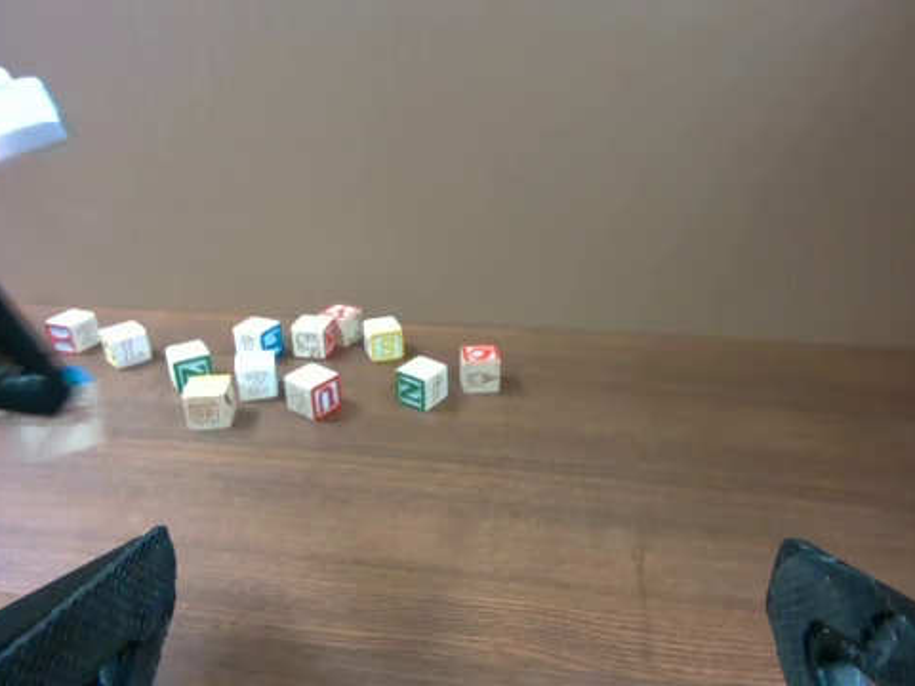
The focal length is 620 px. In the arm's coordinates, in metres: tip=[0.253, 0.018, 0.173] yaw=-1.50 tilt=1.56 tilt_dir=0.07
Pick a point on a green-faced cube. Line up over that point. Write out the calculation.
Green-faced cube: at (422, 374)
Where the gripper would land: below the picture
Error right in the picture ≈ -0.038 m
Error up in the picture ≈ 0.357 m
Picture right, in the arm's axes = (cos(yaw), sin(yaw)) = (cos(-1.50), sin(-1.50)) = (0.071, -0.997)
Picture up, in the arm's axes = (-sin(yaw), cos(yaw)) = (0.997, 0.071)
Move = error right × picture right + error up × picture up = -0.038 × (0.071, -0.997) + 0.357 × (0.997, 0.071) = (0.353, 0.063) m
New position = tip + move = (0.253, 0.018) + (0.353, 0.063) = (0.606, 0.081) m
Length of the move = √(0.353² + 0.063²) = 0.359 m
Already lined up (within 0.02 m)? 0.359 ≥ 0.02, so no
